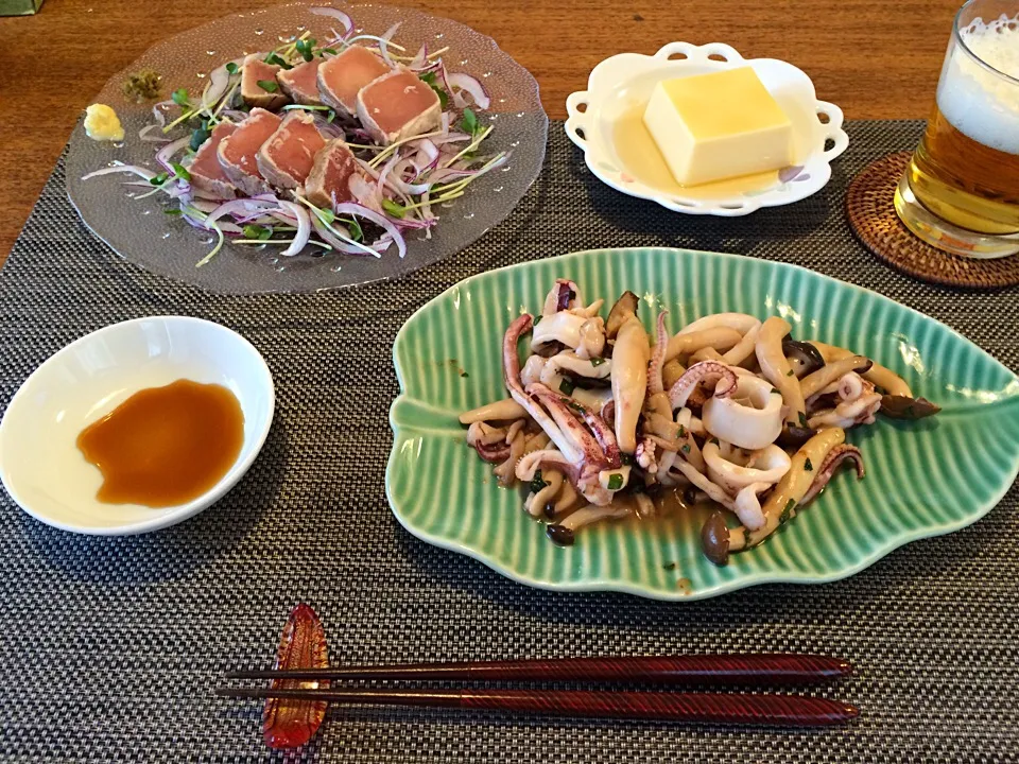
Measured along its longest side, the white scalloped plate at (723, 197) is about 147 mm.
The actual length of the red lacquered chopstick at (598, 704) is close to 219 mm.
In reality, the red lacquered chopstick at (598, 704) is 8 mm wide.
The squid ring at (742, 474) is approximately 30 mm in width.
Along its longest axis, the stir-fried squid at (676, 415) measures 184 mm.
